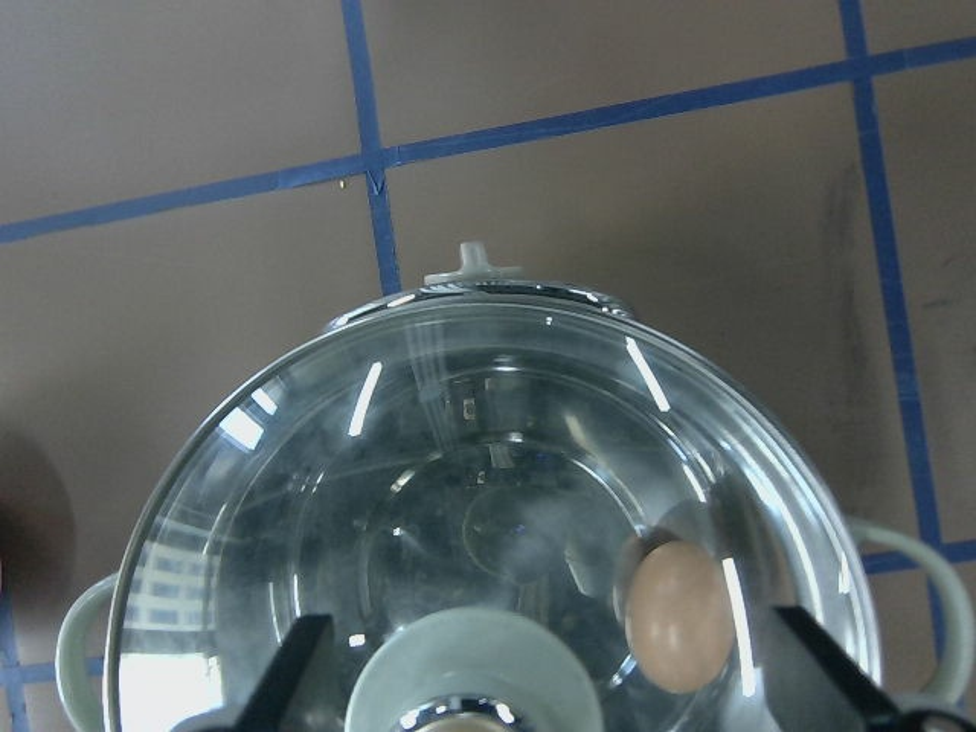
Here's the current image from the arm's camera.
Input: Determine the physical width of the light-brown egg located at x=679, y=624. Measure in mm.
Output: around 42 mm
Input: How far from the camera would you say the lid is in mm?
Output: around 313 mm
Input: Give me the depth of the light-brown egg located at x=679, y=624. Measure in mm.
Output: around 275 mm
